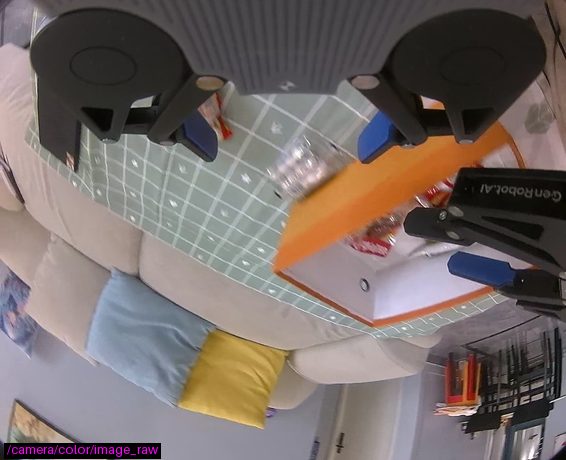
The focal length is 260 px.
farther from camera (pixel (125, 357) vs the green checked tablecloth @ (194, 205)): pixel (125, 357)
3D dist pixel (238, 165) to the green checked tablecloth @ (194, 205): 0.14 metres
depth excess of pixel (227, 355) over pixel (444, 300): 0.63 metres
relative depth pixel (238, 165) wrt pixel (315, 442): -1.62 metres
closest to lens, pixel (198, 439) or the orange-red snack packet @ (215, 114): the orange-red snack packet @ (215, 114)
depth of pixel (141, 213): 0.51 metres
